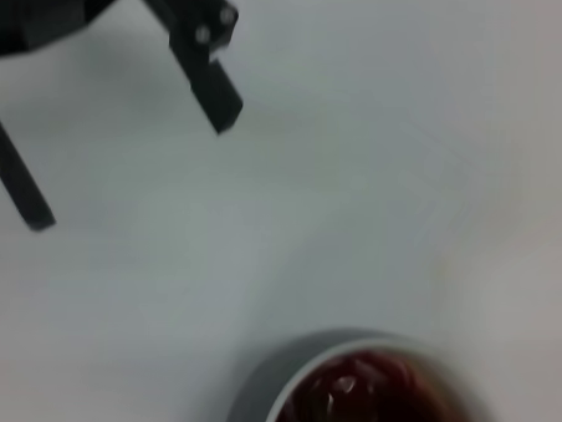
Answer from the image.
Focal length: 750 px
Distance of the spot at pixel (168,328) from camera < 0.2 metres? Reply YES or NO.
NO.
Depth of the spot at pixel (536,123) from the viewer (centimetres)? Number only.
35.2
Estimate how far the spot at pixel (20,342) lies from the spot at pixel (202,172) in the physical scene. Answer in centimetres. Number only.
10.2
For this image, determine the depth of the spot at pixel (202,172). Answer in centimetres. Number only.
32.8
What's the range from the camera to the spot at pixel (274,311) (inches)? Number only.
12.6
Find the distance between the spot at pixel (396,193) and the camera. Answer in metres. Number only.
0.337
